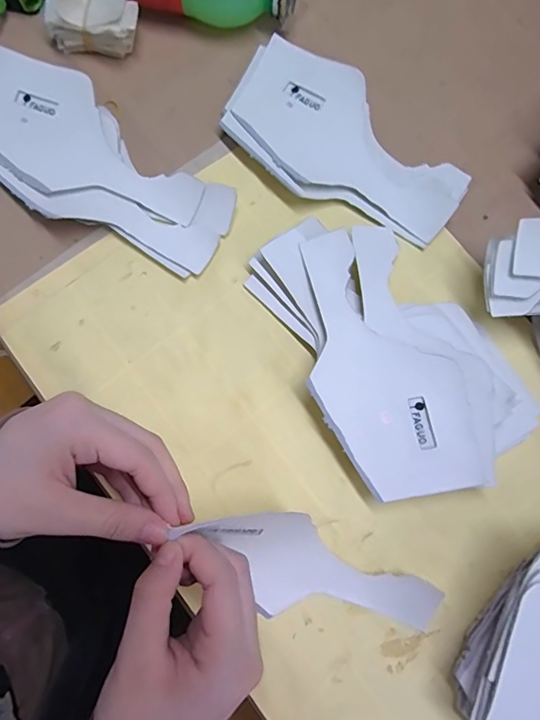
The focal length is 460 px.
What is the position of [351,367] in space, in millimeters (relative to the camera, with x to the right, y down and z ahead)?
(55, 5, 308)

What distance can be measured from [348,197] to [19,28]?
31.3 centimetres

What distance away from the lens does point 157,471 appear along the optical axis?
0.792 ft

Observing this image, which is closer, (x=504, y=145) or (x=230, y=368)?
(x=230, y=368)

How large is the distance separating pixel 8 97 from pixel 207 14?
16.9cm

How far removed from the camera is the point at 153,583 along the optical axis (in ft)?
0.721

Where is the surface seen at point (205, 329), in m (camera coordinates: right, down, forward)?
(-0.048, -0.023, 0.340)

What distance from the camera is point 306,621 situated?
303 mm

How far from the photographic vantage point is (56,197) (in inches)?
13.28

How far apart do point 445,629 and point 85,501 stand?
9.68 inches

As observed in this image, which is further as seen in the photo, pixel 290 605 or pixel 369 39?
pixel 369 39

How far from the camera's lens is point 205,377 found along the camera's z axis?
332mm

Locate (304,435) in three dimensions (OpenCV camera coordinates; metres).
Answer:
(0.025, 0.054, 0.328)

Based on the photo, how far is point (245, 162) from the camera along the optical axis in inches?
14.43

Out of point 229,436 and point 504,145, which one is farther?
point 504,145

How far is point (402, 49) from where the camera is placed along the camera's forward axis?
38.9 centimetres

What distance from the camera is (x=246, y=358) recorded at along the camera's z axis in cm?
33.2

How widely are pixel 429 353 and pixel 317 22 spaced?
30.1 centimetres

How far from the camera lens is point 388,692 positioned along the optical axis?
294 mm

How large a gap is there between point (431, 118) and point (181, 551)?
0.376 metres

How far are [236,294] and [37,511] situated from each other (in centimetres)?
19.6
